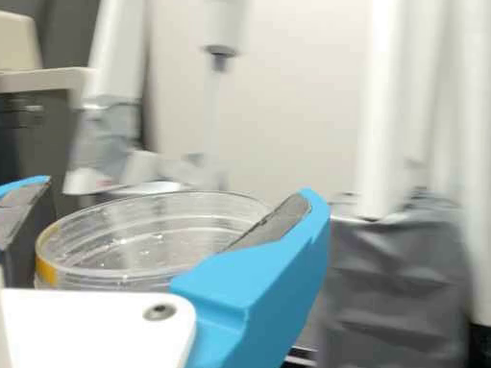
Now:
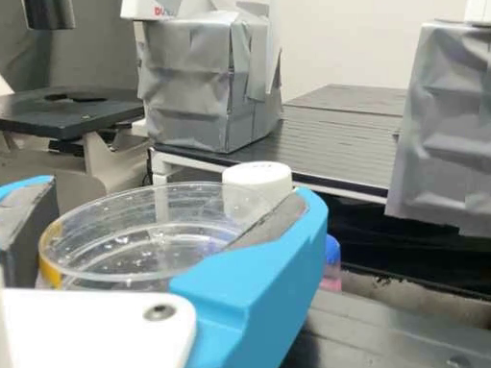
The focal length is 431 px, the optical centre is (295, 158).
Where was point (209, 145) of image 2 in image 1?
hidden
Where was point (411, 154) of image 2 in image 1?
[330, 327]
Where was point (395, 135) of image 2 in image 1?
hidden
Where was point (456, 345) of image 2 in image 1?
out of view
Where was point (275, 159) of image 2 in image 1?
hidden
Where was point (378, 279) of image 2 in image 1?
out of view
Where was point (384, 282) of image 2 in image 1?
out of view
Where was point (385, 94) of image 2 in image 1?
hidden
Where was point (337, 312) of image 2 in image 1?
out of view
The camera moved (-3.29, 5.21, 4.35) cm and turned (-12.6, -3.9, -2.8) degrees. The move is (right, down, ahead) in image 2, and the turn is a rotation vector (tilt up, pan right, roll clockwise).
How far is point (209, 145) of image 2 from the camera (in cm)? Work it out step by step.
In image 1: hidden, so can't triangulate
Depth by eye ≈ 39.2 cm
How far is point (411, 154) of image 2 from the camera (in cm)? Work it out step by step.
In image 1: (330, 327)
Lens distortion: small
Corrected for the turn = (330, 327) rotated by (12.6, 3.9, 2.8) degrees = (351, 228)
Disparity in y = 228 - 154 = 74 px
Pixels from centre = 228 - 158 = 70 px
Depth = (focal length * move down - pixels from centre * move ahead) / disparity = (431 * 5.21 - 70 * 4.35) / 74 = (2245.51 - 304.5) / 74 = 1941.01 / 74 = 26.2 cm
